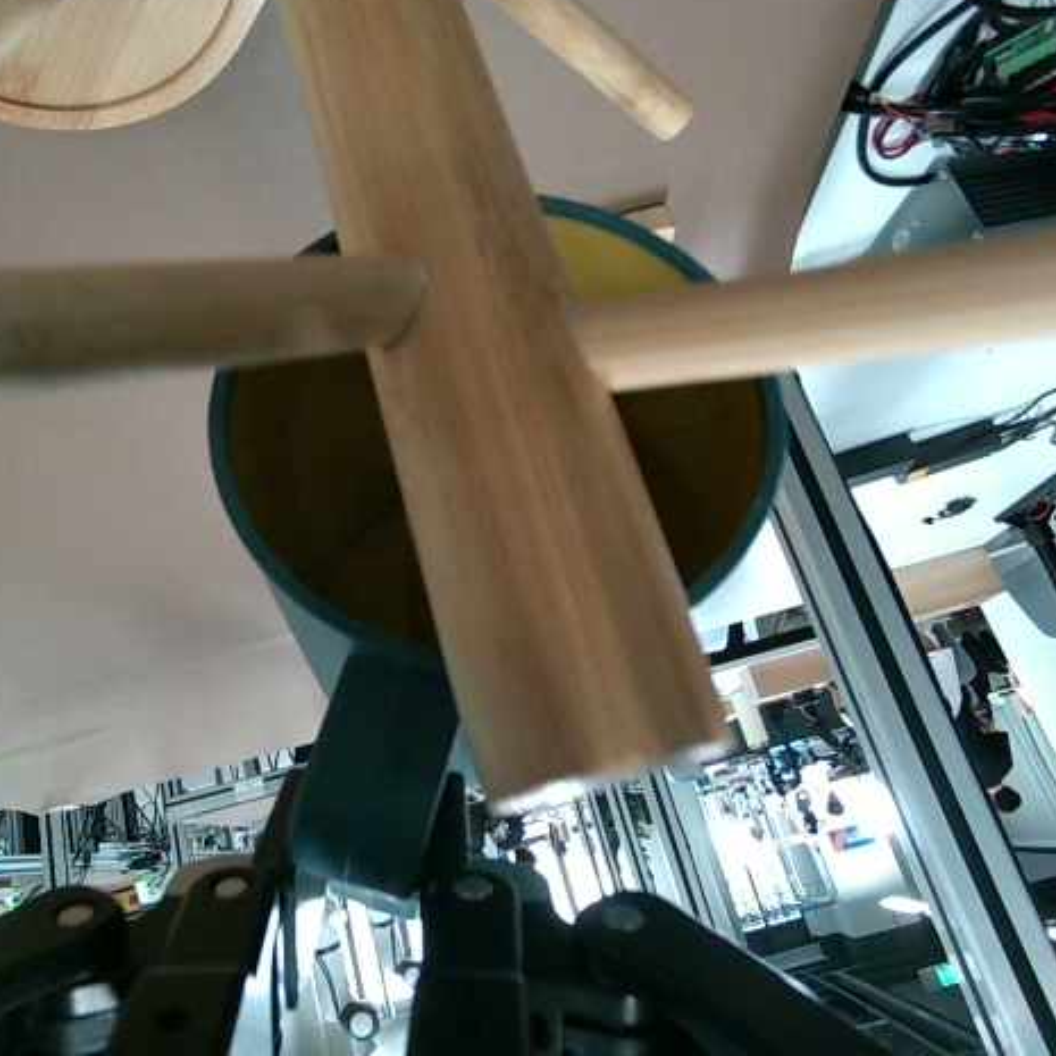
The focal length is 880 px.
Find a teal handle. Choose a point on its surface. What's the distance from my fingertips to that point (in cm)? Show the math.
Where the fingertips would meet: at (372, 853), depth ≈ 16.4 cm
Teal handle: at (387, 795), depth ≈ 12.1 cm
Ahead = object depth − fingertip depth = 12.1 − 16.4 = -4.3 cm
Right of the fingertips ≈ 0.5 cm
Down from the fingertips ≈ -2.4 cm
Distance = √(ahead² + right² + down²) = √((-4.3)² + 0.5² + (-2.4)²) = 4.9 cm
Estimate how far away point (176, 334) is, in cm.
7.4
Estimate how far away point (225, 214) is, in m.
0.402
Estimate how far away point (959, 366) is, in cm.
80.8
